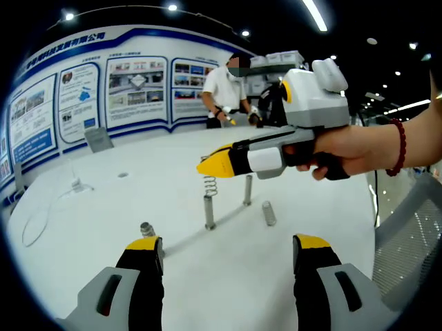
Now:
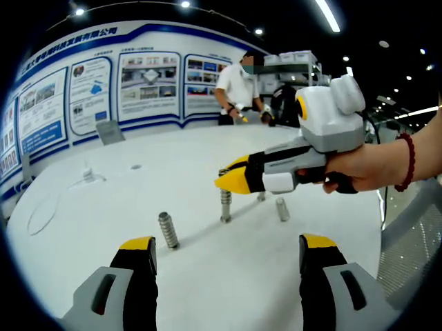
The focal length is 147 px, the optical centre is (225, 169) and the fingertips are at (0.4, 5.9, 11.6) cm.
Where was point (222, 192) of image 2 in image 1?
[205, 200]
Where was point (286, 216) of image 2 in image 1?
[273, 220]
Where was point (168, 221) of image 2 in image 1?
[150, 230]
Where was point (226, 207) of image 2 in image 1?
[210, 214]
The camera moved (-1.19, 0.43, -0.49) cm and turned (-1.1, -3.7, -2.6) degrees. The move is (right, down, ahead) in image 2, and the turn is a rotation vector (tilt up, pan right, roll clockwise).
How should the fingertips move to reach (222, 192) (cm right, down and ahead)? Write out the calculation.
Same point in image 1: (205, 200)
Lens distortion: small
Without the rotation = (205, 200) rotated by (1.1, 3.7, 2.6) degrees = (213, 196)
Disparity in x = 213 - 222 = -9 px, too small to triangulate
Estimated depth ~ 19.8 cm
Right of the camera = (x - centre x) * depth / focal length = (222 - 225) * 19.8 / 147 = -0.4 cm
Down from the camera = (y - centre y) * depth / focal length = (192 - 169) * 19.8 / 147 = 3.1 cm
Offset = (right, down, depth) - fingertips = (-0.4, 3.1, 19.8) - (0.4, 5.9, 11.6) = (-0.8, -2.8, 8.2) cm
Would closing now pinch that exact spot? no
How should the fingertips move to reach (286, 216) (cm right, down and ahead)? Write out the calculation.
Same point in image 1: (273, 220)
Lens distortion: small
Without the rotation = (273, 220) rotated by (1.1, 3.7, 2.6) degrees = (281, 220)
Disparity in x = 281 - 286 = -5 px, too small to triangulate
Estimated depth ~ 21.8 cm
Right of the camera ~ 10.2 cm
Down from the camera ~ 7.7 cm
Offset = (right, down, depth) - fingertips = (10.2, 7.7, 21.8) - (0.4, 5.9, 11.6) = (9.8, 1.8, 10.2) cm
Would closing now pinch that exact spot? no
